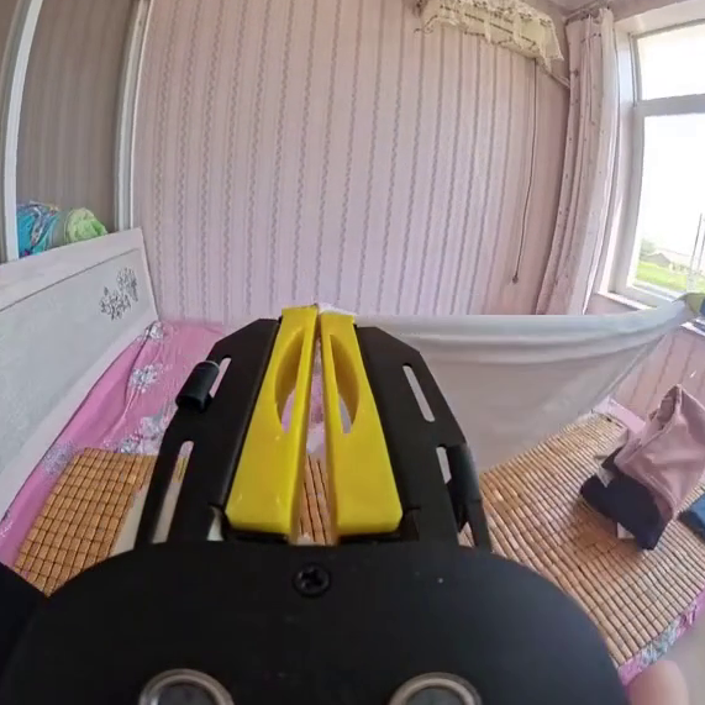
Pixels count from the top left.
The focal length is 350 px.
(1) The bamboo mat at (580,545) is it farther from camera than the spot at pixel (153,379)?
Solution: No
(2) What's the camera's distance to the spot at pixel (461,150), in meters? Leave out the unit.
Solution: 1.651
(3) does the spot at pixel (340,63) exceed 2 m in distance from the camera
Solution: No
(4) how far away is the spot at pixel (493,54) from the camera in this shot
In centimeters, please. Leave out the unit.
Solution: 142.4
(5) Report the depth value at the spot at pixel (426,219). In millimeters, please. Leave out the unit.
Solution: 1786
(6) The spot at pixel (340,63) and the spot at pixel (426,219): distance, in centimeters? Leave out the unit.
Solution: 93.7
